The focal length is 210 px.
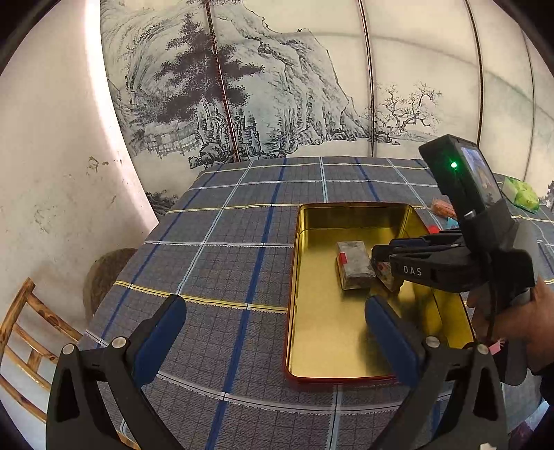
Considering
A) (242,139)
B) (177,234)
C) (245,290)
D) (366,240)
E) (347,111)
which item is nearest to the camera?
(245,290)

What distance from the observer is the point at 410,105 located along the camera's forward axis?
0.53m

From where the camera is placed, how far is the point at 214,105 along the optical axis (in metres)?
0.62

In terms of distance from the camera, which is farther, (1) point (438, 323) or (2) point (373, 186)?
(2) point (373, 186)

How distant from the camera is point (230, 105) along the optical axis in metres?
0.62

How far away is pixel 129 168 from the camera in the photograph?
30.69 inches

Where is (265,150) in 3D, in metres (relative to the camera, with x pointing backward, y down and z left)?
(-0.727, -0.307, 0.038)

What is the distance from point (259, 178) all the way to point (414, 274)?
458 millimetres

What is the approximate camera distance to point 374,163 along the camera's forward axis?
536mm

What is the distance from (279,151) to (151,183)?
0.59m

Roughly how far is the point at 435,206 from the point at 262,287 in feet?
1.17

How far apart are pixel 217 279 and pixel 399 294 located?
0.785 ft

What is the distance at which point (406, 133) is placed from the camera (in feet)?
1.99

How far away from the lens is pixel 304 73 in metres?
0.54

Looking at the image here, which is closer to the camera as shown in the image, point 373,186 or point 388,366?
point 388,366

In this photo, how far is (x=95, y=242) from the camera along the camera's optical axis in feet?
2.15

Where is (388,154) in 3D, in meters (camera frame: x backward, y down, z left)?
(-0.674, -0.303, -0.421)
